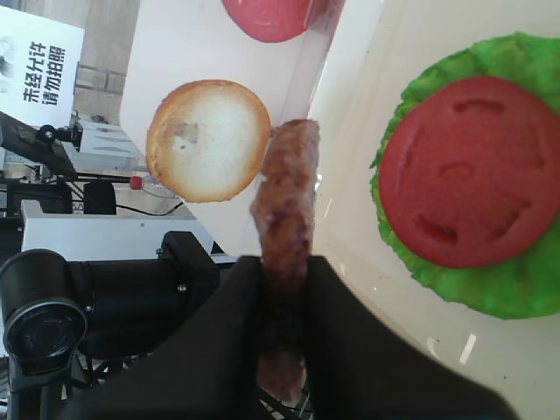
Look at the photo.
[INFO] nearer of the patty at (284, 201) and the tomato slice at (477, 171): the patty
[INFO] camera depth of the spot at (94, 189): 231.4 centimeters
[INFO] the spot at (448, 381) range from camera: 6.2 centimeters
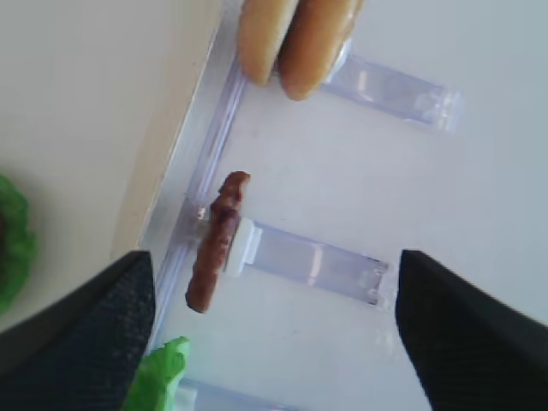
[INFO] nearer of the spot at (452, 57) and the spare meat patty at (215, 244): the spare meat patty at (215, 244)
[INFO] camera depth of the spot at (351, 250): 32.5 centimeters
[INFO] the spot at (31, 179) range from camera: 30.9 centimeters
